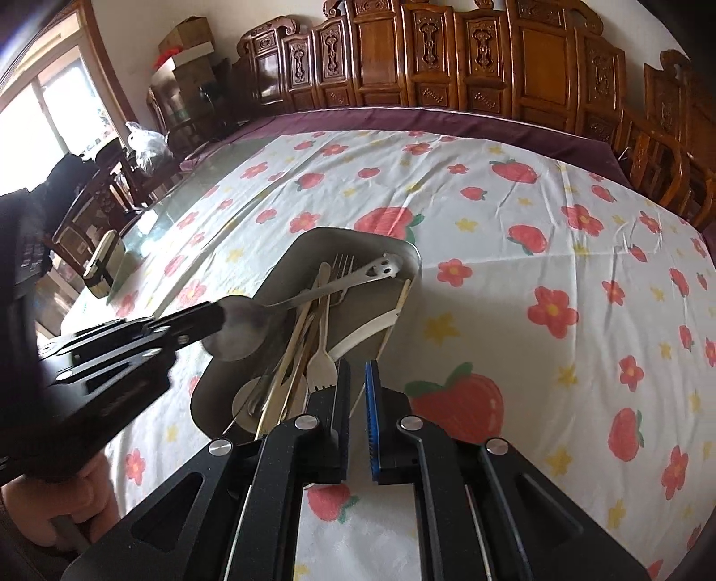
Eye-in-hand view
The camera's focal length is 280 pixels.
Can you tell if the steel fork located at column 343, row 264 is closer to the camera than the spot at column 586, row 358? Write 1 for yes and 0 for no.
0
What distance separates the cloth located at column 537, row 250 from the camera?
25.8 centimetres or so.
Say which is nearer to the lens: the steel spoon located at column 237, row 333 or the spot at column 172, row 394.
The steel spoon located at column 237, row 333 is closer to the camera.
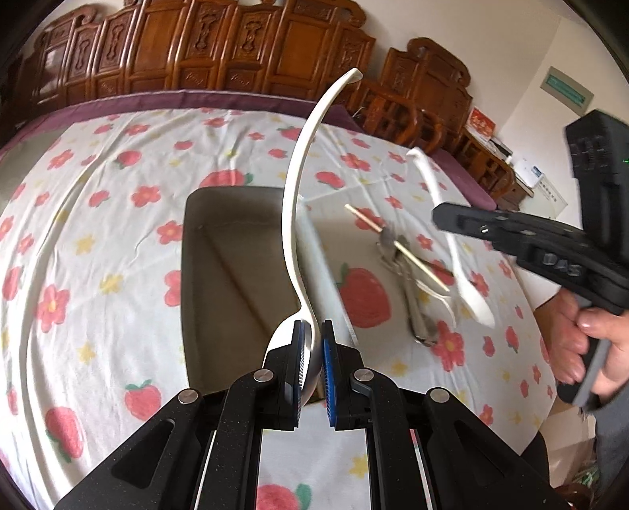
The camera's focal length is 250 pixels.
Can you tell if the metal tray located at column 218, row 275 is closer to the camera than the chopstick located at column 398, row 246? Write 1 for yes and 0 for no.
1
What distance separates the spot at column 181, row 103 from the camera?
70.4 centimetres or so.
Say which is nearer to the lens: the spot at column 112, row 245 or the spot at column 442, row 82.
The spot at column 112, row 245 is closer to the camera.
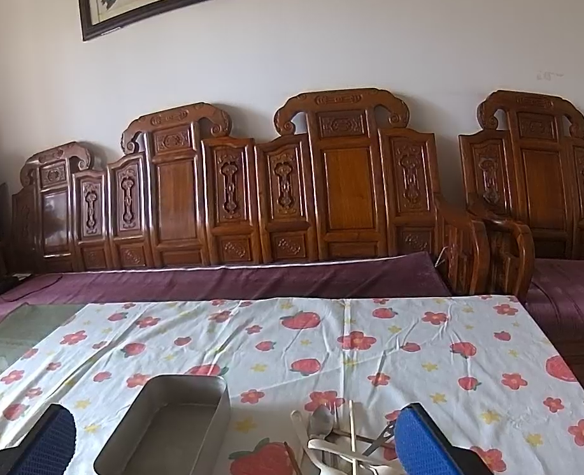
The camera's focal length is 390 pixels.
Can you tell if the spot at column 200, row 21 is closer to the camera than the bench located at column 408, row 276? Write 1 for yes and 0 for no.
0
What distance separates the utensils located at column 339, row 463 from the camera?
40.5 centimetres or so.
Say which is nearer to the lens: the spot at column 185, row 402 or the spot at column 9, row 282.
The spot at column 185, row 402 is closer to the camera.
